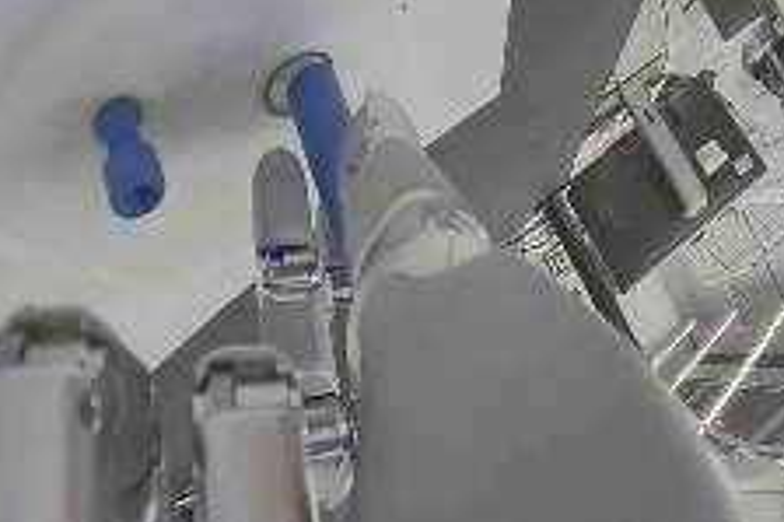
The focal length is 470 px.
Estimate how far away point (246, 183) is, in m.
0.154
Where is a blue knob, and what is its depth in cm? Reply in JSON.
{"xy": [131, 166], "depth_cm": 8.6}
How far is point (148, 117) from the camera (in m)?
0.099
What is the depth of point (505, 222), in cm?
52.9
